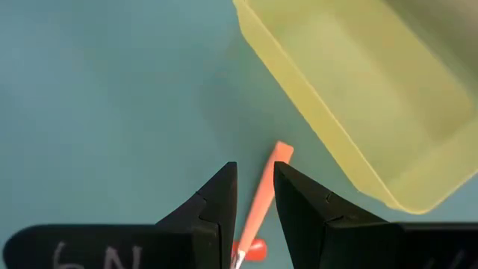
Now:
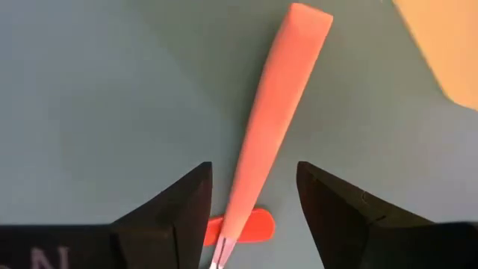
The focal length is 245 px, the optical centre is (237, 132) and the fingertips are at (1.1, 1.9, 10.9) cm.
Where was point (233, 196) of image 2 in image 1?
[245, 228]
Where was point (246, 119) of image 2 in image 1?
[256, 188]
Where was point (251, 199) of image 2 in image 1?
[254, 229]
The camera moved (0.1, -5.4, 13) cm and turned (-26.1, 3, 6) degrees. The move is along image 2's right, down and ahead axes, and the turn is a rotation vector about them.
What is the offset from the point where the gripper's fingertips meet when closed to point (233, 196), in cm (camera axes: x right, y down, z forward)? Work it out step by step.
Match in image 1: (245, 228)
Lens distortion: small
Without the rotation = (245, 228) rotated by (26.1, -3, -6) degrees = (236, 111)
Disparity in y = 111 − 196 = -85 px
Pixels from centre = 111 − 132 = -21 px
Depth = (focal length × move down − pixels from centre × move ahead) ÷ disparity = (245 × (-5.4) − (-21) × 13) ÷ (-85) = (-1323 − (-273)) ÷ (-85) = -1050 ÷ (-85) = 12.4 cm
Right of the camera = (x − centre x) × depth ÷ focal length = (233 − 237) × 12.4 ÷ 245 = -0.2 cm
Down from the camera = (y − centre y) × depth ÷ focal length = (196 − 132) × 12.4 ÷ 245 = 3.2 cm
From the fingertips = (right, down, depth) − fingertips = (-0.2, 3.2, 12.4) − (1.1, 1.9, 10.9) = (-1.3, 1.3, 1.5) cm
Between the fingers? no
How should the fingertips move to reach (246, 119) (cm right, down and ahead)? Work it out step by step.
Match in image 1: (256, 188)
Lens distortion: small
Without the rotation = (256, 188) rotated by (26.1, -3, -6) degrees = (243, 73)
Disparity in y = 73 − 119 = -46 px
Pixels from centre = 73 − 132 = -59 px
Depth = (focal length × move down − pixels from centre × move ahead) ÷ disparity = (245 × (-5.4) − (-59) × 13) ÷ (-46) = (-1323 − (-767)) ÷ (-46) = -556 ÷ (-46) = 12.1 cm
Right of the camera = (x − centre x) × depth ÷ focal length = (246 − 237) × 12.1 ÷ 245 = 0.4 cm
Down from the camera = (y − centre y) × depth ÷ focal length = (119 − 132) × 12.1 ÷ 245 = -0.6 cm
From the fingertips = (right, down, depth) − fingertips = (0.4, -0.6, 12.1) − (1.1, 1.9, 10.9) = (-0.7, -2.5, 1.2) cm
Between the fingers? no
